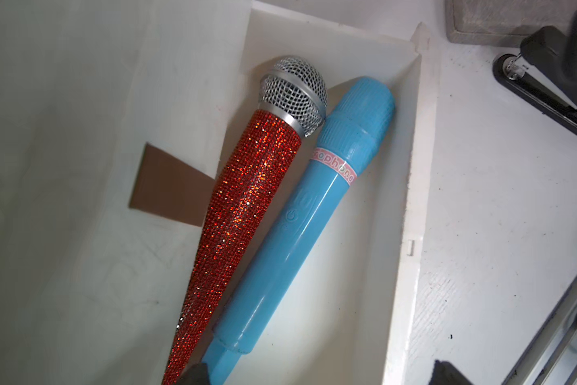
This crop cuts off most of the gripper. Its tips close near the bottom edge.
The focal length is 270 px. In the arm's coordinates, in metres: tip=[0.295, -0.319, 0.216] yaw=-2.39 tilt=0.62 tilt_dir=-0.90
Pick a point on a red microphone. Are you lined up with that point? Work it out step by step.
Red microphone: pixel (245, 203)
Spot straight below the gripper: (312, 303)
Gap right in the image: about -0.048 m
Gap up in the image: about 0.076 m
Image right, in the arm's axes = (cos(yaw), sin(yaw)) = (cos(-2.39), sin(-2.39)) = (-0.731, -0.683)
Image up, in the arm's axes = (-sin(yaw), cos(yaw)) = (0.683, -0.731)
Move = gap right * image right + gap up * image up = -0.048 * (-0.731, -0.683) + 0.076 * (0.683, -0.731) = (0.087, -0.023) m
Goal = tip + move = (0.295, -0.319) + (0.087, -0.023) = (0.382, -0.342) m
Length of the move = sqrt(0.087^2 + (-0.023)^2) = 0.090 m
Lined up (within 0.02 m)? 0.090 >= 0.02, so no
